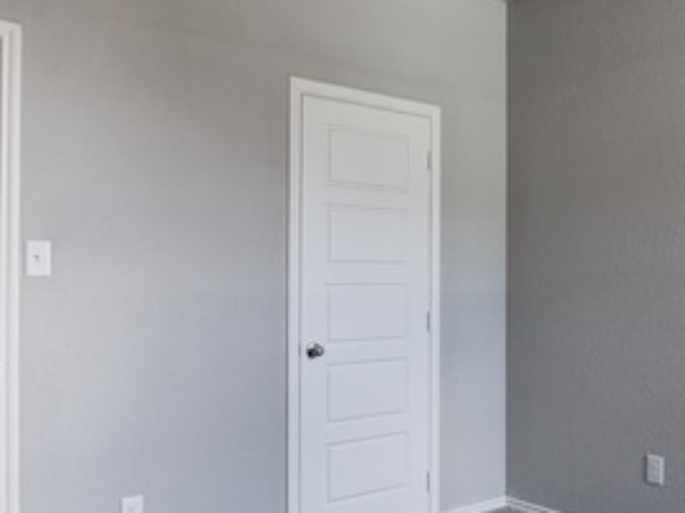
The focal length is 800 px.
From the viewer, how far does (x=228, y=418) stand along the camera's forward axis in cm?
328

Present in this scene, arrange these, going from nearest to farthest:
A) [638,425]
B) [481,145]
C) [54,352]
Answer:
[54,352] → [638,425] → [481,145]

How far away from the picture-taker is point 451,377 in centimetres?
399

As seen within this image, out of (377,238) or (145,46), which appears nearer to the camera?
(145,46)

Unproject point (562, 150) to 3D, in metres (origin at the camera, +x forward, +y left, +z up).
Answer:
(3.87, -1.10, 0.53)

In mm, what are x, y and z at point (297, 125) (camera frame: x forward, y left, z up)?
(3476, 181, 563)

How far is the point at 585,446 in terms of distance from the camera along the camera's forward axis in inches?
147

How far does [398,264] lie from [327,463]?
38.4 inches

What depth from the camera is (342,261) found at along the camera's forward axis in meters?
3.62

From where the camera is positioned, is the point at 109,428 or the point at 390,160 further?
the point at 390,160

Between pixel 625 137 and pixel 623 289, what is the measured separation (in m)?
0.70

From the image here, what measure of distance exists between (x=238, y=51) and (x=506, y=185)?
1620mm

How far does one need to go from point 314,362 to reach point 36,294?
1.17 meters

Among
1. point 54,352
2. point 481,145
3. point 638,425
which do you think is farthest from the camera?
point 481,145

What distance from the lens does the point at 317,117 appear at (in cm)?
354

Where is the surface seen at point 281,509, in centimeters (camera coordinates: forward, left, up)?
(340, 24, -107)

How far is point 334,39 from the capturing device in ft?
11.8

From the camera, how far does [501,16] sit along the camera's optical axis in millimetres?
4197

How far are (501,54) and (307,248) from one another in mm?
1611

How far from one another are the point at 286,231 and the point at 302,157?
328mm

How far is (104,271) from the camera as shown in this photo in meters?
3.01

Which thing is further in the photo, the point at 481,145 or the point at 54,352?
the point at 481,145

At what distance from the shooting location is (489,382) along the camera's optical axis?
4130 mm
